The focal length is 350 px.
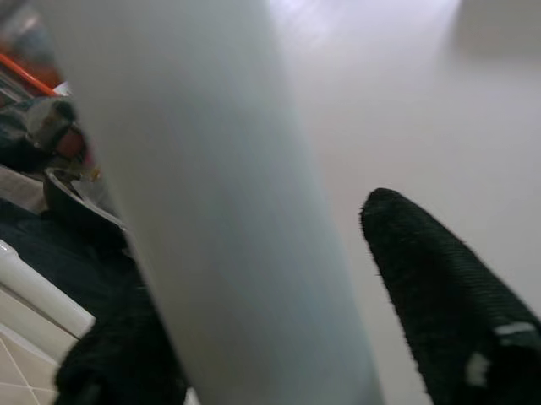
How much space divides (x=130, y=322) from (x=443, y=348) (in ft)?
0.186

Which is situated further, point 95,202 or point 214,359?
point 95,202

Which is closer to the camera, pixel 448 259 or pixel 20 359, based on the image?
pixel 448 259

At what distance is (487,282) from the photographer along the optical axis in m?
0.062

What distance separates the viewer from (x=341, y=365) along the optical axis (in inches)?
2.55

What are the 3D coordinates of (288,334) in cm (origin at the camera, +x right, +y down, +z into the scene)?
(0.2, 2.3, 6.1)

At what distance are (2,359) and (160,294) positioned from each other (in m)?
0.443

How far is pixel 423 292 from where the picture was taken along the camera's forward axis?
0.069 meters

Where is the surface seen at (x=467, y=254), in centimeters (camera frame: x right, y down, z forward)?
(3.8, 1.0, 6.9)

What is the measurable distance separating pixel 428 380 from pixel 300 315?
31mm

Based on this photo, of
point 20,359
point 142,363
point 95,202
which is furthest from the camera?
point 95,202

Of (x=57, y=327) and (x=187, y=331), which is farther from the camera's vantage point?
(x=57, y=327)

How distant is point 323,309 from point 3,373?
1.469 feet

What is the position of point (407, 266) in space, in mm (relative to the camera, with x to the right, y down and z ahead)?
(28, 14, 74)

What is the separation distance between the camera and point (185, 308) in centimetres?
6.1

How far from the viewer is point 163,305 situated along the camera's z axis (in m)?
0.063

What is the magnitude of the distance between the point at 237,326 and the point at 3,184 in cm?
127.7

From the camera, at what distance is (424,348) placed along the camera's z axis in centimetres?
6.7

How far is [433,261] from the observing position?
69mm

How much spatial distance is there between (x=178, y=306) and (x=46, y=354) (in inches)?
19.31

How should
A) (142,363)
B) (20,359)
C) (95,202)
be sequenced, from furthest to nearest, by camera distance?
(95,202) → (20,359) → (142,363)

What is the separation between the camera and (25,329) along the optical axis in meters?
0.443

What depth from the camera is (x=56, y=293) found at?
483mm
